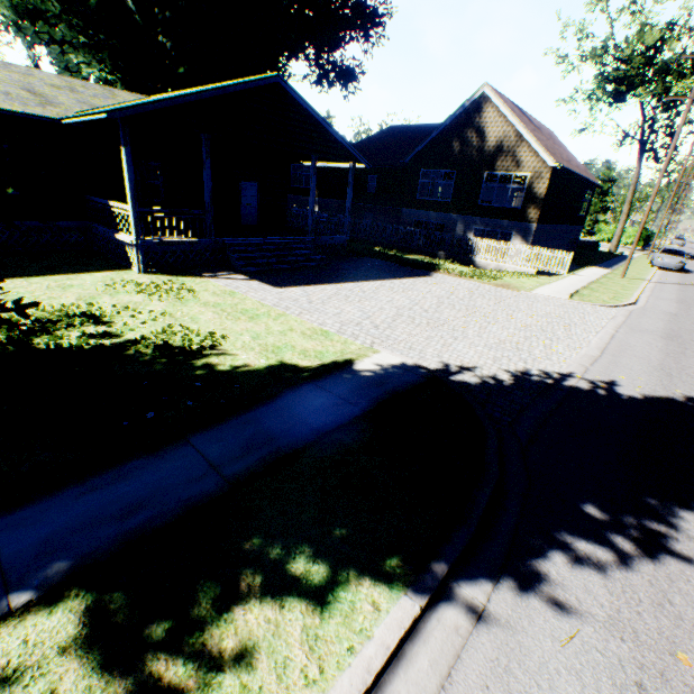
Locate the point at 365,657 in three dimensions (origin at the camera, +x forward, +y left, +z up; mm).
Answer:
(2546, -132, -2177)

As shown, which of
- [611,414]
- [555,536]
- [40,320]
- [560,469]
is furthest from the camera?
[40,320]

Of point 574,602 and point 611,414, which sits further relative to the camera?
point 611,414

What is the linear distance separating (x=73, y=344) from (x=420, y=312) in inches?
332

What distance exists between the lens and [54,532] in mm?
3196

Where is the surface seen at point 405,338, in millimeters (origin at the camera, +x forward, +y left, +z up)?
(8676, -1430, 216)

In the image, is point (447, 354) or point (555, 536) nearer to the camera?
point (555, 536)

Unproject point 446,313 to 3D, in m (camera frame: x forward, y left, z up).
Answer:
(10.99, -3.05, 1.03)

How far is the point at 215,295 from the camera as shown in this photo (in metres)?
10.5

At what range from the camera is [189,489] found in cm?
378

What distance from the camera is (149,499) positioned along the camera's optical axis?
3.61 m

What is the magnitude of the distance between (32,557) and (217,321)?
6108 millimetres

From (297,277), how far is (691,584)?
12.4 metres

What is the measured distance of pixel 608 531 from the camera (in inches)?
152

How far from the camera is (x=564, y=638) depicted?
2879 mm

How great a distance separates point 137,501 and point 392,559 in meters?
2.53

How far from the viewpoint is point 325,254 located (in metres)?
18.0

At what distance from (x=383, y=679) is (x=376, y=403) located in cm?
344

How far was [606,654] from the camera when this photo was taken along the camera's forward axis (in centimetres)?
280

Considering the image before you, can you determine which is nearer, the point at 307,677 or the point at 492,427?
the point at 307,677

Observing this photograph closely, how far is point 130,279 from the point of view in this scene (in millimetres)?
11305

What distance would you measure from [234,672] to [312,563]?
2.98 feet

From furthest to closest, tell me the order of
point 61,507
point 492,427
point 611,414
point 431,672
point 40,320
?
point 40,320, point 611,414, point 492,427, point 61,507, point 431,672
